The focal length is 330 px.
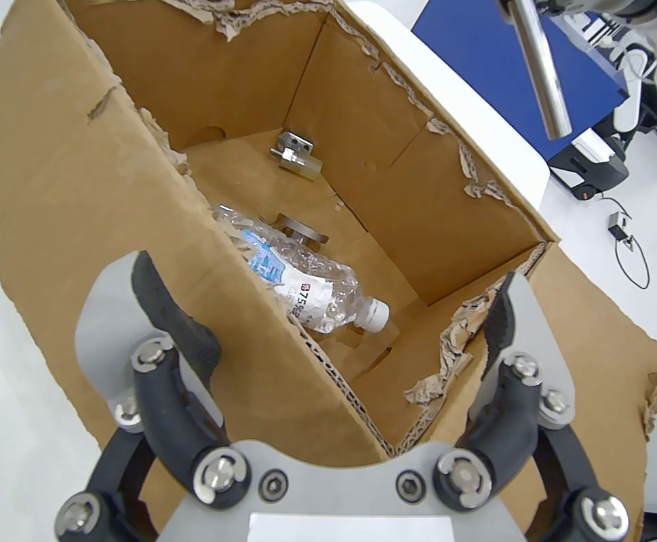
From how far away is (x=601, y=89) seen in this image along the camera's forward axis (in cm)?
82.3

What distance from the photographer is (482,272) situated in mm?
307

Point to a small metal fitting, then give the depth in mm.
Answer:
(294, 154), 374 mm

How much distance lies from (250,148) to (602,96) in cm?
103.9

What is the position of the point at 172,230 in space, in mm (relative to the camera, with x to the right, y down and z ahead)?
(-63, -16, 131)

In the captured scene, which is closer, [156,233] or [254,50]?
[156,233]

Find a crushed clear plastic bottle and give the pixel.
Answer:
(298, 279)

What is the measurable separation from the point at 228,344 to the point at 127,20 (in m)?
0.222

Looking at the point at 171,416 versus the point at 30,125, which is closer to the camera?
the point at 171,416

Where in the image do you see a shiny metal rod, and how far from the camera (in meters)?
(531, 39), 0.204 meters

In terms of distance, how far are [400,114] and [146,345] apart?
0.980 feet

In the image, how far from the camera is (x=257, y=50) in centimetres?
28.8

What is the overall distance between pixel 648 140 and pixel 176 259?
249.43 inches

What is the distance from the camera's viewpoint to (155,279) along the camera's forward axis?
3.78 inches

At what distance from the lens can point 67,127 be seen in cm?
14.2

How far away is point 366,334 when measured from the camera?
1.057 ft

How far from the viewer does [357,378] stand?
0.293 meters

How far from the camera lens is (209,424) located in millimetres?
73

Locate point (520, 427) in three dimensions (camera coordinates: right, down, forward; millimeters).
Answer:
(42, 35, 70)

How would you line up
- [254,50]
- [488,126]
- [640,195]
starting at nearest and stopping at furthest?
[254,50], [488,126], [640,195]
